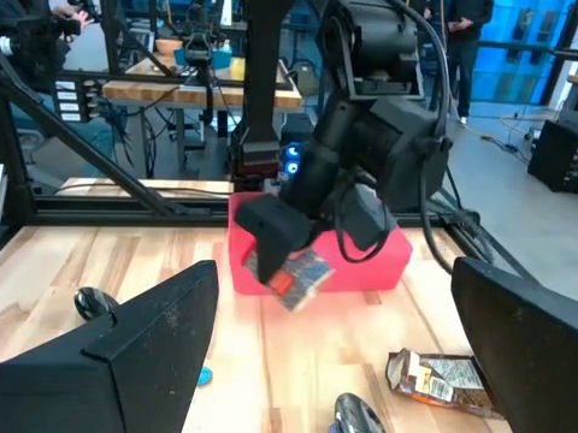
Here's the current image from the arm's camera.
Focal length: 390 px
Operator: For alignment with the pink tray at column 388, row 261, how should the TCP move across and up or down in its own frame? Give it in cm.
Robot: 9.9 to the right, 19.2 down
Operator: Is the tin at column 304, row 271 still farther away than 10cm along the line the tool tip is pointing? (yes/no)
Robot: yes
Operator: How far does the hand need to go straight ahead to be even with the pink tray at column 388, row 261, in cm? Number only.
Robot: 38.1
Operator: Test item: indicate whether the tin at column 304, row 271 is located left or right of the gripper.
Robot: left
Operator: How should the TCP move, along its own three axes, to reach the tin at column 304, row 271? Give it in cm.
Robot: 1.5 to the left, 14.3 down, 26.5 forward
